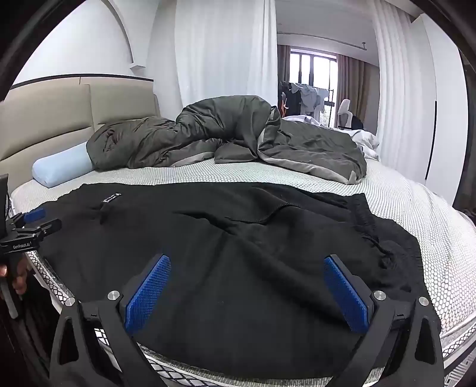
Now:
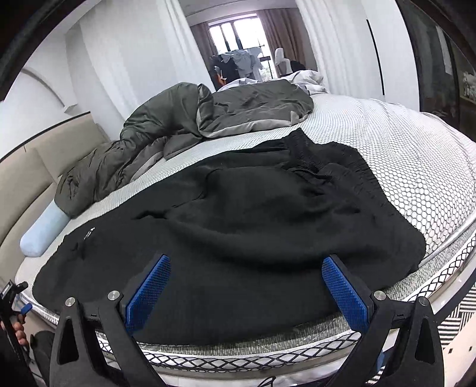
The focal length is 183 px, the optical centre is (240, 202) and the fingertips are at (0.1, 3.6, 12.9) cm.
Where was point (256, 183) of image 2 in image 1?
[332, 235]
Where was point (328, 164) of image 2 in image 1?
[388, 240]
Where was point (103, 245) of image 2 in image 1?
[130, 220]
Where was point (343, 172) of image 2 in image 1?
[402, 253]
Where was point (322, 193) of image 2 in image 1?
[386, 267]
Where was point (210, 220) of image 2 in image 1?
[278, 252]
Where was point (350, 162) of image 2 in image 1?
[408, 247]
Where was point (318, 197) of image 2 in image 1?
[384, 270]
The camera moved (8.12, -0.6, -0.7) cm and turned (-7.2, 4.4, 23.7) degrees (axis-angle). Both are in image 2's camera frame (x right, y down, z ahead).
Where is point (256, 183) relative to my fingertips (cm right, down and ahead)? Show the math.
Match in image 1: (332, 235)
Lens distortion: too large to triangulate
Depth: about 20.1 cm
Right of the camera = (x - centre x) * depth / focal length = (256 - 240) * 20.1 / 183 = 1.8 cm
Down from the camera = (y - centre y) * depth / focal length = (183 - 202) * 20.1 / 183 = -2.1 cm
From the fingertips = (right, down, depth) - fingertips = (1.8, -2.1, 20.1) - (0.1, 3.6, 12.9) = (1.7, -5.7, 7.2) cm
Would the fingertips close on that exact spot? no
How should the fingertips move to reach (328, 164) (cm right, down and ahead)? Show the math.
Match in image 1: (388, 240)
Lens distortion: too large to triangulate
Depth: about 21.7 cm
Right of the camera: about 11.5 cm
Down from the camera: about -5.1 cm
From the fingertips = (right, down, depth) - fingertips = (11.5, -5.1, 21.7) - (0.1, 3.6, 12.9) = (11.4, -8.7, 8.8) cm
Would the fingertips close on that exact spot? no
